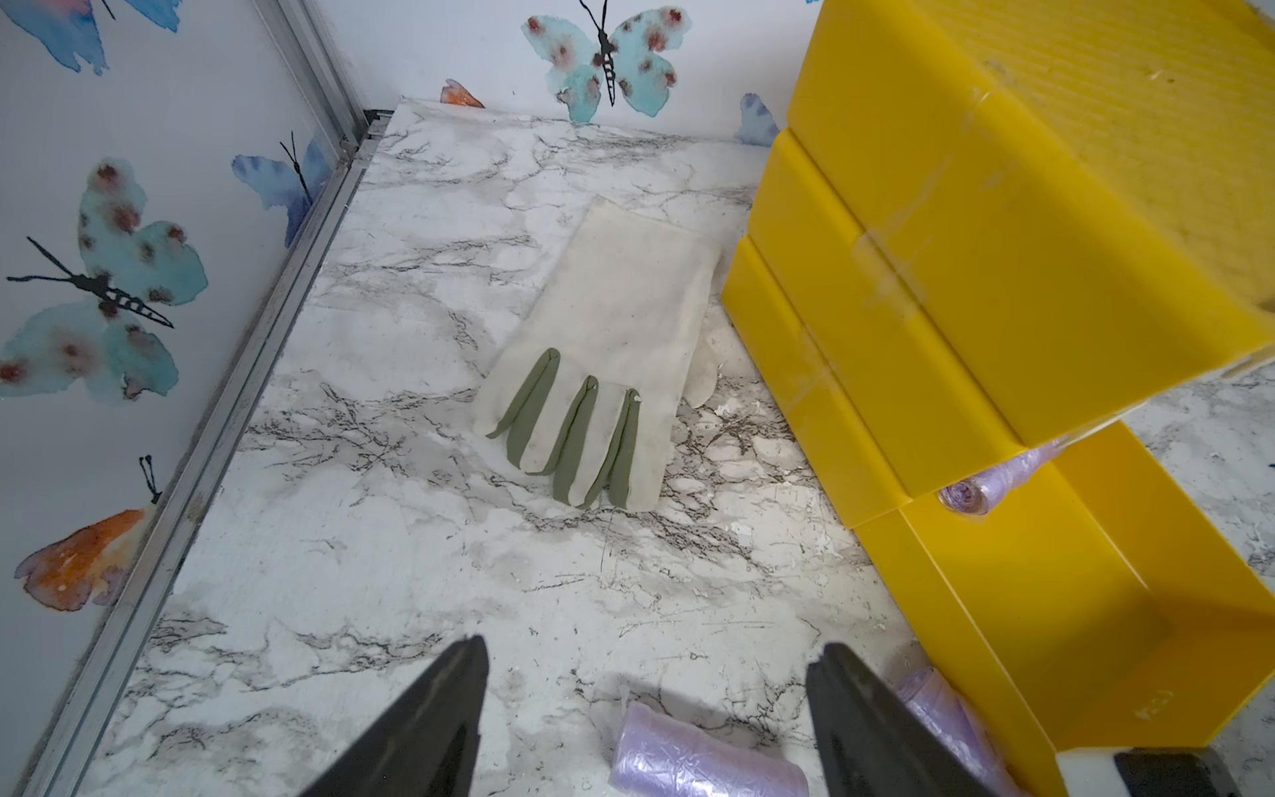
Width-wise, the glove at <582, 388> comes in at 138 millimetres.
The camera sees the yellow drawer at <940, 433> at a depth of 213 millimetres.
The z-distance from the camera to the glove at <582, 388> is 334 millimetres.
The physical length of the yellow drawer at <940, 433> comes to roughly 196 millimetres.
